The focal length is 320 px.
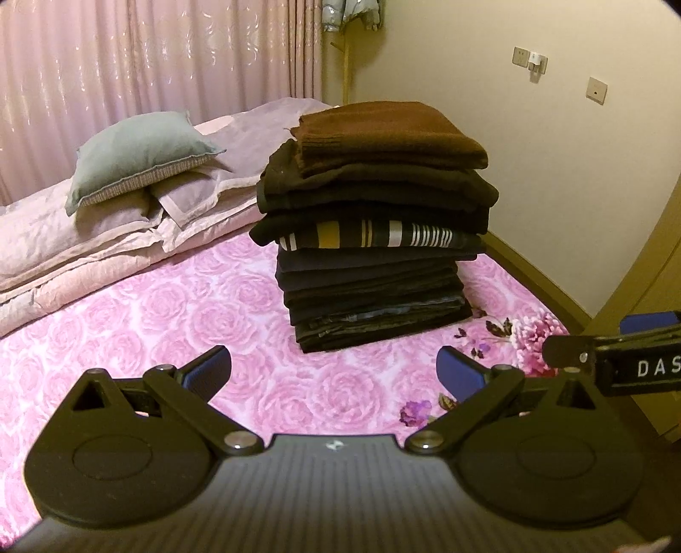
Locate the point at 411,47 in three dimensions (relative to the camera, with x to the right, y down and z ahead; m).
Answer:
(0.381, -1.184, 1.297)

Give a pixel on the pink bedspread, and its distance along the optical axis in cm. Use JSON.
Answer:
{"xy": [170, 314], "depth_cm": 67.9}

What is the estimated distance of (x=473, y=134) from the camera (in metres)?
1.302

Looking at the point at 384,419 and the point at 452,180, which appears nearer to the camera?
the point at 452,180

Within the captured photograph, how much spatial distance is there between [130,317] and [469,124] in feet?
5.021

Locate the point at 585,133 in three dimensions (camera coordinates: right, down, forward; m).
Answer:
(0.950, -0.552, 0.848)

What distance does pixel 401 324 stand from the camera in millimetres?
581

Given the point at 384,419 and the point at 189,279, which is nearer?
the point at 384,419

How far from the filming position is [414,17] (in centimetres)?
117.1

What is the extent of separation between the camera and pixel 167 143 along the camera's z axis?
698 millimetres

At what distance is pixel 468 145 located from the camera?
369 mm

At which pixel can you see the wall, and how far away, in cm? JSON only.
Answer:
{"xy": [553, 178], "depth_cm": 106.9}

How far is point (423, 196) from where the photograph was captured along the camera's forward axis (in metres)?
0.415

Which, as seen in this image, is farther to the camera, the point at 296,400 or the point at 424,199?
the point at 296,400

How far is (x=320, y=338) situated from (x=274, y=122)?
0.828m

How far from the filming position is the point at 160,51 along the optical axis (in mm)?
1242

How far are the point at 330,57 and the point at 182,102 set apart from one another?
1.024m

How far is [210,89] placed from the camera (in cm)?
160.8

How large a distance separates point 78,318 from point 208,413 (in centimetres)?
87.7
